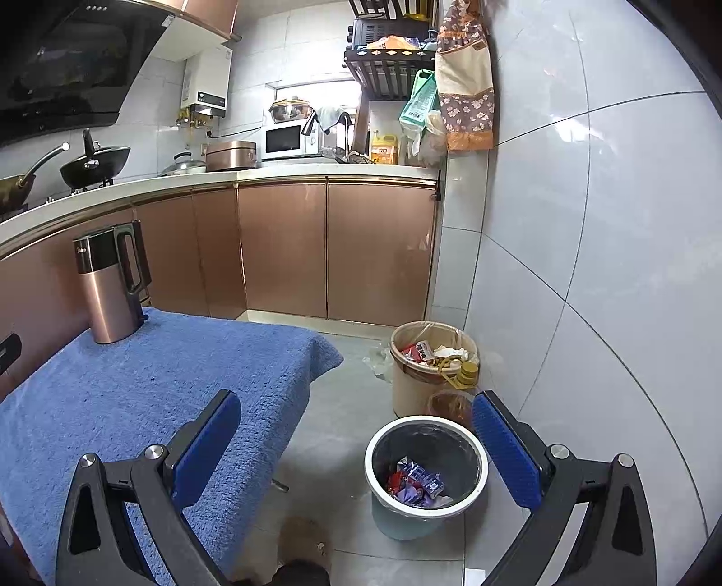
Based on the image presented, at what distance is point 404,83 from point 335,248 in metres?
0.927

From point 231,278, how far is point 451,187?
40.24 inches

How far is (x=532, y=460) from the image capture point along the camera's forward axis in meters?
0.062

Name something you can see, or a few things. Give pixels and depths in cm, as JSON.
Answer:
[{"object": "yellow-capped oil bottle", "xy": [463, 379], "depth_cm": 59.2}]

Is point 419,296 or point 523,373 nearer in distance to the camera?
point 523,373

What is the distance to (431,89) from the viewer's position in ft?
2.176

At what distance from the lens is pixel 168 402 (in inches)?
12.23

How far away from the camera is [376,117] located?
1.320 meters

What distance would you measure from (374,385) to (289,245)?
706 mm

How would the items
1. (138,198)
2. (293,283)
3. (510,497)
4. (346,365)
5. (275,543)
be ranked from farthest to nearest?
(293,283) > (346,365) > (138,198) > (275,543) > (510,497)

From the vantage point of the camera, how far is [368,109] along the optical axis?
1298mm

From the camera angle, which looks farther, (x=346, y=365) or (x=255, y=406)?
(x=346, y=365)

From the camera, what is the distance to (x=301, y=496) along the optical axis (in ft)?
2.007

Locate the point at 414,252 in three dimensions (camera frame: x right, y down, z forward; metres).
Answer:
(0.239, -0.249, 1.113)

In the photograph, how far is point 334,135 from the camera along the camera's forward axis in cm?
133.0

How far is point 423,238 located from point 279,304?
0.751 metres

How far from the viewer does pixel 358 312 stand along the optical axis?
4.208ft

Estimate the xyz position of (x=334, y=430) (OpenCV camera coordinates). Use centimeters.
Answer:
(-7.3, 38.4, 84.5)
